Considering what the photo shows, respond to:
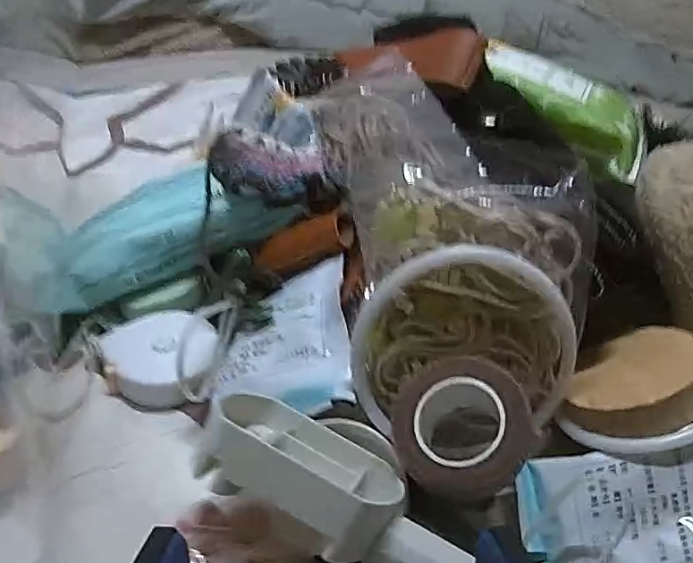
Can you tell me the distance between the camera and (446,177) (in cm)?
19.7

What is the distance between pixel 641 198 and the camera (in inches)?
10.36

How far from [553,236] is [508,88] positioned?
0.19 metres

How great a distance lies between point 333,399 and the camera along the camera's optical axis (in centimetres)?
19.1

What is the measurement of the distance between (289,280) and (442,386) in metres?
0.12

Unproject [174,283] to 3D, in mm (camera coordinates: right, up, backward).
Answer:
(-89, 1, -277)

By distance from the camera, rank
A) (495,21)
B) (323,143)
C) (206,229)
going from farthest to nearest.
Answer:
(495,21), (323,143), (206,229)

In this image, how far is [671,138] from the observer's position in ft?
1.24

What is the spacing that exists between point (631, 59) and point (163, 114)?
884 mm

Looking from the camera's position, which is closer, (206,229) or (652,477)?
(652,477)

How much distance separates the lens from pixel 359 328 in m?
0.19

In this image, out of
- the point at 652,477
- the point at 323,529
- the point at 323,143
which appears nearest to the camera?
the point at 323,529

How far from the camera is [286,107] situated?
383 millimetres

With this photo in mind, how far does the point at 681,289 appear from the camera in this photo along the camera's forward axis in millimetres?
232

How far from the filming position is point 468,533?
18.2cm

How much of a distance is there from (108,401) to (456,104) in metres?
0.25

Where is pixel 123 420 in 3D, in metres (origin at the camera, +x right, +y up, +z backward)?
(-0.094, -0.056, -0.214)

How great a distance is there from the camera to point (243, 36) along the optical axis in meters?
0.75

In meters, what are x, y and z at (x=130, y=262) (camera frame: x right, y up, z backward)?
(-0.108, 0.013, -0.262)

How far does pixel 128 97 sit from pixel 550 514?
0.47 m

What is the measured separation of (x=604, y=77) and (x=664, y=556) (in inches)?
37.19

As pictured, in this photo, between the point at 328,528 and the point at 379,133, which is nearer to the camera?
the point at 328,528

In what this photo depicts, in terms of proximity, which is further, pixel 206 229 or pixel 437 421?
pixel 206 229
